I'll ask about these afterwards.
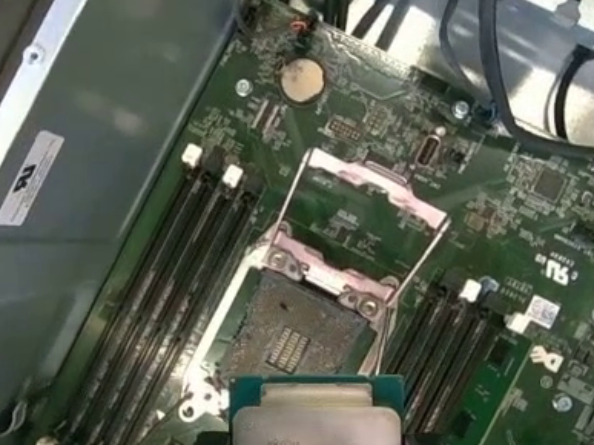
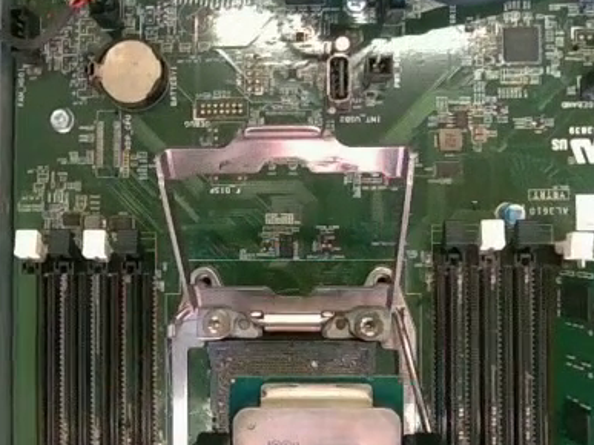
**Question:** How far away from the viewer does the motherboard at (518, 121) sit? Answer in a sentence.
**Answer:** From the viewpoint of this photo, the motherboard at (518, 121) is 19.1 centimetres away.

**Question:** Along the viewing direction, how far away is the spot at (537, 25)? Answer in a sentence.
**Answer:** The spot at (537, 25) sits 19.1 centimetres from the camera.

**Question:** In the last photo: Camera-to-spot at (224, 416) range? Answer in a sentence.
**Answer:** The camera sees the spot at (224, 416) at a depth of 18.6 centimetres.

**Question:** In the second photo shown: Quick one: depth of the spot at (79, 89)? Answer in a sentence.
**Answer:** Along the camera's viewing axis, the spot at (79, 89) is 19.5 centimetres out.

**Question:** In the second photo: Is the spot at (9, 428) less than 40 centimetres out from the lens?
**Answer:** yes

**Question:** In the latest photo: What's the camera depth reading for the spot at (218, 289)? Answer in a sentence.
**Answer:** The camera is separated from the spot at (218, 289) by 18.9 centimetres.

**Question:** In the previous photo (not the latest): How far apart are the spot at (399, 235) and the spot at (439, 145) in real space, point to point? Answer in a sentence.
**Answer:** The spot at (439, 145) lies at a distance from the spot at (399, 235) of about 4.4 centimetres.

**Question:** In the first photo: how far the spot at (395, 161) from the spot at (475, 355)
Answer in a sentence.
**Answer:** In the real scene, the spot at (395, 161) and the spot at (475, 355) are separated by 9.4 centimetres, point to point.

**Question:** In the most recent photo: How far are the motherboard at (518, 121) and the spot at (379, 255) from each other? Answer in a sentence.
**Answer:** Measured in 3D, the distance from the motherboard at (518, 121) to the spot at (379, 255) is 6.0 centimetres.

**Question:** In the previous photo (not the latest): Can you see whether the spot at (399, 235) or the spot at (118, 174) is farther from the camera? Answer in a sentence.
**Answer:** Of the spot at (399, 235) and the spot at (118, 174), the more remote from the camera is the spot at (399, 235).

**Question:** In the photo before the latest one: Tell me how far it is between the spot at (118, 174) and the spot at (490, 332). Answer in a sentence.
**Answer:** The direct distance between the spot at (118, 174) and the spot at (490, 332) works out to 17.4 centimetres.

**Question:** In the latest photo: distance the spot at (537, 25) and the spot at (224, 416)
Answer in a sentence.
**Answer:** The distance of the spot at (537, 25) from the spot at (224, 416) is about 15.5 centimetres.

